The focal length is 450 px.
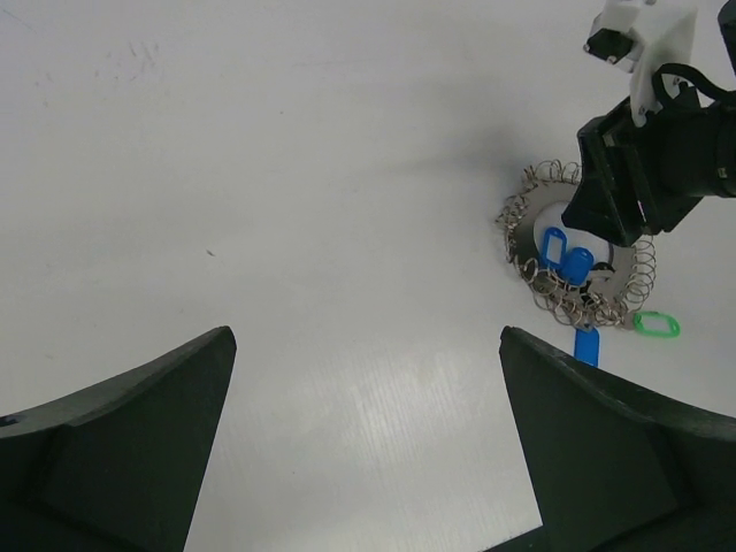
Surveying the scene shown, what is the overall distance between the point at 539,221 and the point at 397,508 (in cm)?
28.1

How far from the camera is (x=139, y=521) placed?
0.292 feet

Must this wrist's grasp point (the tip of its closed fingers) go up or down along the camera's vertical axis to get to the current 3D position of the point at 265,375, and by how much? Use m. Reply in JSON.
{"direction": "down", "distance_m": 0.051}

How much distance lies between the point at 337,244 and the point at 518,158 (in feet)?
0.68

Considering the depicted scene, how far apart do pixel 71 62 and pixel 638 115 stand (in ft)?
1.45

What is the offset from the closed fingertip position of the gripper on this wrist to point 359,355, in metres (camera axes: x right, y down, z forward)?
(-0.007, 0.039, 0.203)

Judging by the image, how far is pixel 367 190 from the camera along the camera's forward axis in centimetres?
39.7

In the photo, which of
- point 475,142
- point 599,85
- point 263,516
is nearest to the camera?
point 263,516

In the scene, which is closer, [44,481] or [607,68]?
[44,481]

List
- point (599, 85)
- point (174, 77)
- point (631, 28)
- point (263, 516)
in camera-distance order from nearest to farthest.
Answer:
point (631, 28) < point (263, 516) < point (174, 77) < point (599, 85)

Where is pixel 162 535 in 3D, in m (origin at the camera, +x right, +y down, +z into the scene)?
(-0.046, 0.056, 0.098)

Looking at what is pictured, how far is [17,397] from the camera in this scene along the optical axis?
0.977ft

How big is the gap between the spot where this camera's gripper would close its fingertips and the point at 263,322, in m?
0.21

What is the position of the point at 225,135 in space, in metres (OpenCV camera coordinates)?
(-0.124, -0.127, 0.385)

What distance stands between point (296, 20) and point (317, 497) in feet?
1.40

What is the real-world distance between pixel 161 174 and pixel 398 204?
0.20 m

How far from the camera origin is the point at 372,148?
1.348ft

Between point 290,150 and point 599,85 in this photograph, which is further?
point 599,85

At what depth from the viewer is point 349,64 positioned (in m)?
0.43

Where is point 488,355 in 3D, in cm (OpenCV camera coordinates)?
(9.8, 6.0, 37.4)

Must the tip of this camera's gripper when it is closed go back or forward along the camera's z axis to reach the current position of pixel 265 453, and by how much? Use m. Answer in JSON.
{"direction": "forward", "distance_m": 0.169}

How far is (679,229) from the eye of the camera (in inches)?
18.07

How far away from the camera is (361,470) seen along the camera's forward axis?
328 mm

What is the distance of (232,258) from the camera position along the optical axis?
355 millimetres

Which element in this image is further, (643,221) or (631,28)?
(643,221)

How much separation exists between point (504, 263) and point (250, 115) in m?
0.26

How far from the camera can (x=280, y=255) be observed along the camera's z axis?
0.36 m
